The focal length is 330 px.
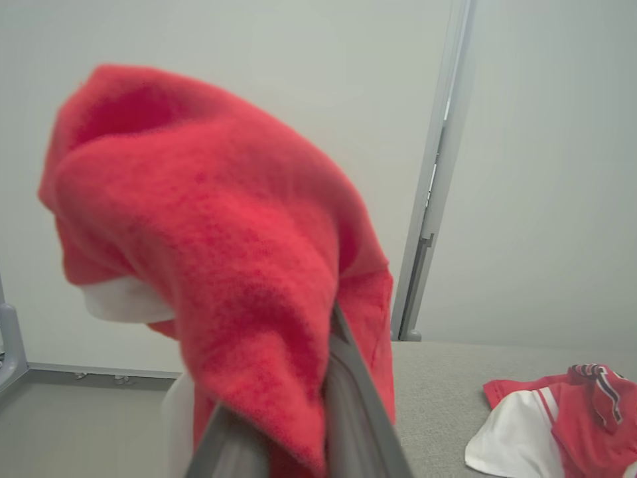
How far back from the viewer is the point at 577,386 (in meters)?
0.329

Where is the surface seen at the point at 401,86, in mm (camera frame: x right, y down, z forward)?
(177, -326, 739)

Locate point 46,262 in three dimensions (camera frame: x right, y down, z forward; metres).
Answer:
(-0.648, 0.054, 0.719)

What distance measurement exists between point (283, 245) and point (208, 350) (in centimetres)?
2.6

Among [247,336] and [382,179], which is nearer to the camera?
[247,336]

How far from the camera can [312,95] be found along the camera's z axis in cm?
71.8

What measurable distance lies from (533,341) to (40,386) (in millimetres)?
1381

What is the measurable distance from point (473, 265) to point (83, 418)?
105.2 centimetres

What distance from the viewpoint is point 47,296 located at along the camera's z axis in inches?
29.04

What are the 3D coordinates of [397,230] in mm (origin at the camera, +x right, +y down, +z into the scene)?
(192, -19, 815)

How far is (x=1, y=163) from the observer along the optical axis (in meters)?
0.661

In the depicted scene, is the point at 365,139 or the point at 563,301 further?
the point at 563,301

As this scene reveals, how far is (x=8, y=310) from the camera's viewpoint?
0.727m

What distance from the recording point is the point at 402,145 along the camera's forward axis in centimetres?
76.9

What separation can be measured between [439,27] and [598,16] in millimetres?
357

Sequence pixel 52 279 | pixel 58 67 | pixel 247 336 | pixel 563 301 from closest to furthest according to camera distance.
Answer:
1. pixel 247 336
2. pixel 58 67
3. pixel 52 279
4. pixel 563 301

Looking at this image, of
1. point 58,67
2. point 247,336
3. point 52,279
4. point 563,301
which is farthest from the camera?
point 563,301

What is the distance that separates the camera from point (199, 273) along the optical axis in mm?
63

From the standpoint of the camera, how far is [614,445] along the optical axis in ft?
0.836

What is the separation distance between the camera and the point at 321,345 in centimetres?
6.7

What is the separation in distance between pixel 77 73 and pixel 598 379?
0.948 m

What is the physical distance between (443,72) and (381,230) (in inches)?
14.19
